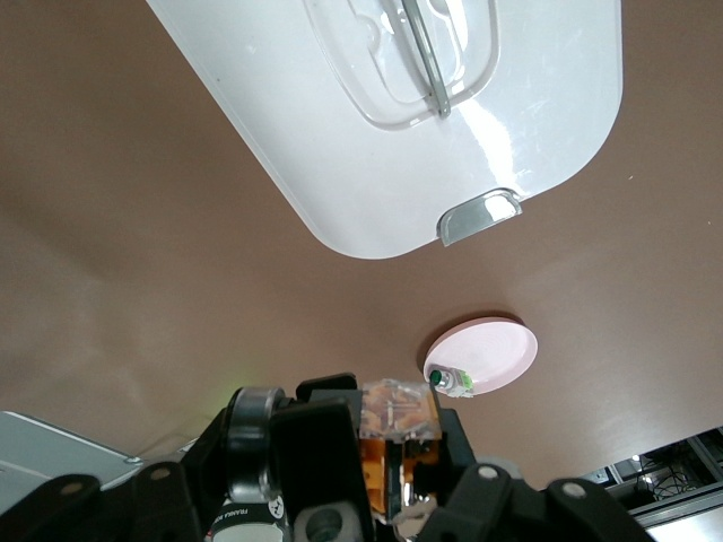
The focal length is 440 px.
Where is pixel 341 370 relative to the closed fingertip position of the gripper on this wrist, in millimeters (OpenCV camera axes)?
(-26, 86, 519)

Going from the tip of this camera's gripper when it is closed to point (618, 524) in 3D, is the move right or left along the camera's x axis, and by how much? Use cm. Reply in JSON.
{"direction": "right", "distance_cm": 6.4}

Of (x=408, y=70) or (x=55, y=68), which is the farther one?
(x=55, y=68)

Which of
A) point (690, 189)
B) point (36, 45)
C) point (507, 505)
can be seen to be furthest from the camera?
point (690, 189)

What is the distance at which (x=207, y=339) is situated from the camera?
0.598 meters

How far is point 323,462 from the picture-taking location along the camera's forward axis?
136mm

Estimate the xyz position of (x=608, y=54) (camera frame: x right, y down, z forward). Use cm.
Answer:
(14.9, -13.6, 26.6)

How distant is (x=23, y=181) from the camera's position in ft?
1.393

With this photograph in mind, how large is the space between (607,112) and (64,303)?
0.594 metres

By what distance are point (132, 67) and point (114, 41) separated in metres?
0.022

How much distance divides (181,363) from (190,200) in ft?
0.891

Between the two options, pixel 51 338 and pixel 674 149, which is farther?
pixel 51 338

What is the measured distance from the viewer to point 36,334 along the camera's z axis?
1.814ft

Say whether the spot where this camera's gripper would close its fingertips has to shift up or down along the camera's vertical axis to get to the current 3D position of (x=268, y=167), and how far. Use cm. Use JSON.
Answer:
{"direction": "up", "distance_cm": 13.4}

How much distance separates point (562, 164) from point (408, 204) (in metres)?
0.113

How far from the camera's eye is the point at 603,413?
89.4cm

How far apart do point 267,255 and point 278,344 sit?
0.530 ft

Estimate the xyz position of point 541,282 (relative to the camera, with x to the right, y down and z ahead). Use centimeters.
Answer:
(24.8, 1.0, 61.3)

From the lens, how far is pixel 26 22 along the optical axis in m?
0.344

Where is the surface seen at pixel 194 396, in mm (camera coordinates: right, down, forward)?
(-264, 188, 677)

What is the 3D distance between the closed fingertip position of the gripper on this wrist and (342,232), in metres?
0.188

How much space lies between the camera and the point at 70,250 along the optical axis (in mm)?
481

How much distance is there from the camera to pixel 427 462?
142 mm

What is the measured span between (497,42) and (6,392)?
0.750 metres

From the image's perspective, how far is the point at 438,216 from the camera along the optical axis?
0.327m

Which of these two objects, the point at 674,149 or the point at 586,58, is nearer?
the point at 586,58

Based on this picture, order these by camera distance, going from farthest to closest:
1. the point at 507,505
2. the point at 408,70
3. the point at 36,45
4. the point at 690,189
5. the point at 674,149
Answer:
1. the point at 690,189
2. the point at 674,149
3. the point at 36,45
4. the point at 408,70
5. the point at 507,505
